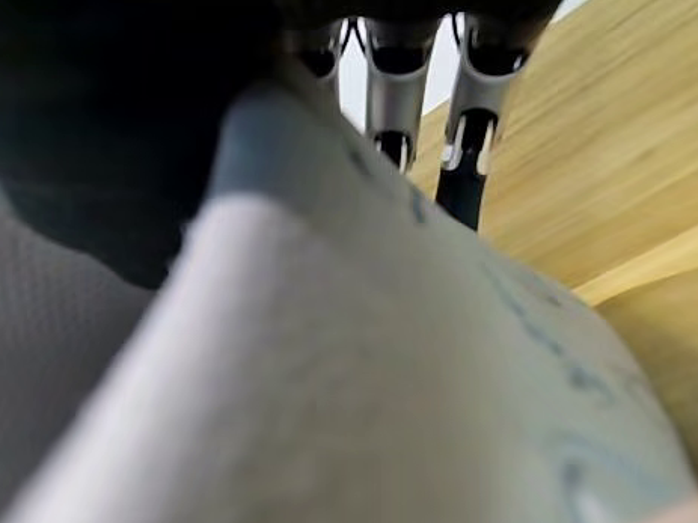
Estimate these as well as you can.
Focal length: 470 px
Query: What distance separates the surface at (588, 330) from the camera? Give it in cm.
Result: around 11.6 centimeters
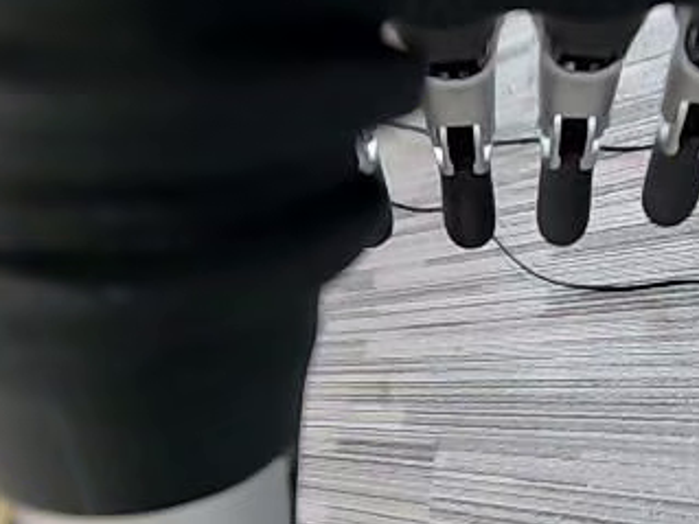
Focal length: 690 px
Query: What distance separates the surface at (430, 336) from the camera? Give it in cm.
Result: around 91.3 centimeters
